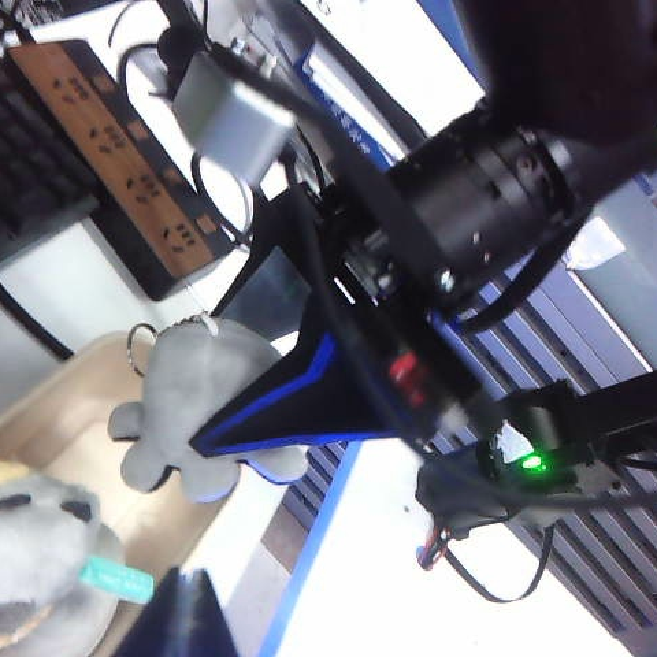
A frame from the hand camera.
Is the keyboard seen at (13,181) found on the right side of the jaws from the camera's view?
No

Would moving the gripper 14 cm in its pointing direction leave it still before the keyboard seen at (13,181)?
Yes

